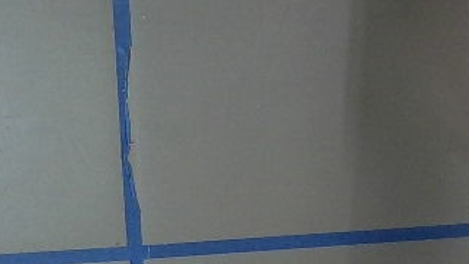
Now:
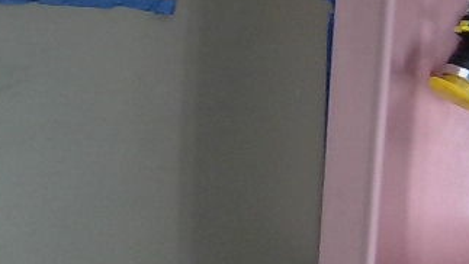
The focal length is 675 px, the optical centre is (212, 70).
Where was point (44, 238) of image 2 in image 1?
[211, 118]
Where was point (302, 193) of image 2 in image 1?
out of view
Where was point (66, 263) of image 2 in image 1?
[232, 143]
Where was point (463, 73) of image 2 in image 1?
out of view
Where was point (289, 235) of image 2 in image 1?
[458, 120]
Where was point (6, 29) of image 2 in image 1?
out of view
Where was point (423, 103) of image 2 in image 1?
out of view
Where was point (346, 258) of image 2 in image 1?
out of view
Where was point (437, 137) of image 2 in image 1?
out of view
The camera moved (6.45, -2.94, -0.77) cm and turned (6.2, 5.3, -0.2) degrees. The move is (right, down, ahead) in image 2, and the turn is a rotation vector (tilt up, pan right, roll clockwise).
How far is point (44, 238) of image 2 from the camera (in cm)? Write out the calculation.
Match in image 1: (211, 118)
Lens distortion: small
Without the rotation = (211, 118) rotated by (-6.2, -5.3, 0.2) degrees = (148, 193)
Shift in x = 148 - 44 = 104 px
Pixels from centre = 148 - 212 = -64 px
Depth = (focal length * move right - pixels from centre * move ahead) / shift = (675 * 6.45 - (-64) * (-0.77)) / 104 = (4353.75 - 49.28) / 104 = 4304.47 / 104 = 41.4 cm
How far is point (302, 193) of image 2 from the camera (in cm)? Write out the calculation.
Match in image 1: out of view, so can't triangulate
Depth by eye: about 43.7 cm
